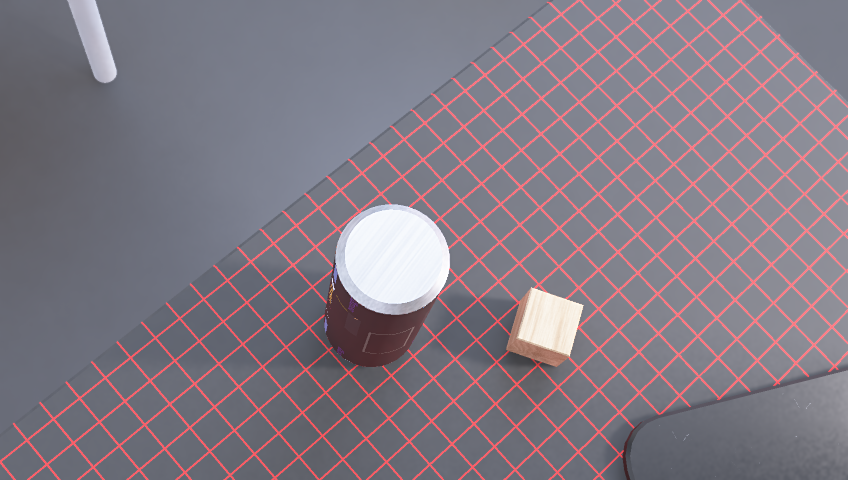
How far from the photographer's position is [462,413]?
2.055 ft

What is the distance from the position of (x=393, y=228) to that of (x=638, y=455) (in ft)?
0.702

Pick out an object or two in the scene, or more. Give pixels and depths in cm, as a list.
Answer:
- can (384, 283): 50.4 cm

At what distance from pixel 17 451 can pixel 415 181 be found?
10.54 inches

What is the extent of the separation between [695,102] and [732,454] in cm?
22.2

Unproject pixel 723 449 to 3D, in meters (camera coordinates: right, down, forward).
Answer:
(0.170, 0.119, 0.629)

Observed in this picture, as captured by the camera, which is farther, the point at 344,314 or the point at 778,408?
the point at 778,408

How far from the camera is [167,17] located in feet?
4.676

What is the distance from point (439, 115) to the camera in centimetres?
68.0

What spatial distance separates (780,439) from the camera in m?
0.635

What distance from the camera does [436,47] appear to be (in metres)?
1.461

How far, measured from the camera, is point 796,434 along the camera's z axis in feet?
2.090

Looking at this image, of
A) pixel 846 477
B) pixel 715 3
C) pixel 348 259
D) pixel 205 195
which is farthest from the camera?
pixel 205 195

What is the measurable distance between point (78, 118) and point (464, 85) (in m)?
0.819

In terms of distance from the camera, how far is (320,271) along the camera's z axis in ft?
2.101

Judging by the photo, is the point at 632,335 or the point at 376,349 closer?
the point at 376,349

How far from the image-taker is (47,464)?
590mm

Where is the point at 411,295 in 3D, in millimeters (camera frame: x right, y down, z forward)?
(-6, 25, 504)
